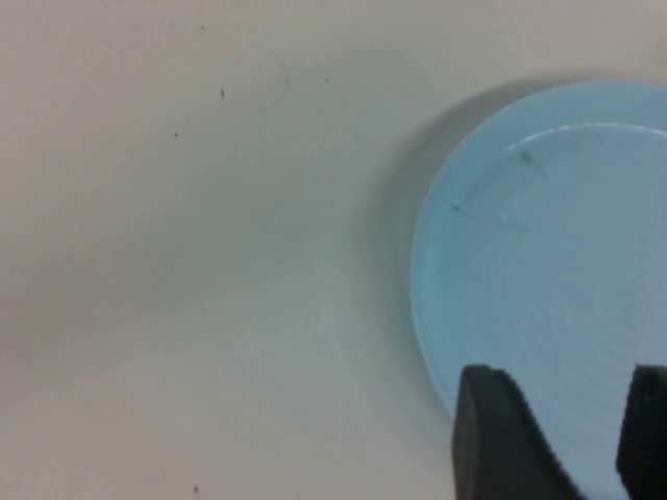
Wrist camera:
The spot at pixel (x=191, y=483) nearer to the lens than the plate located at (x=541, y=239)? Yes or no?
yes
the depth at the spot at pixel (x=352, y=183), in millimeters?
284 mm
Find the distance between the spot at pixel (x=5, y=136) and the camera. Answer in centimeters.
28.4 cm
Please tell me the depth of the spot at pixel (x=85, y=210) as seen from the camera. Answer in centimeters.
27.4 cm
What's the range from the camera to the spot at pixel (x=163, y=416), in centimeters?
24.7 cm
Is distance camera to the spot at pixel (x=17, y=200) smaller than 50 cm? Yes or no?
yes
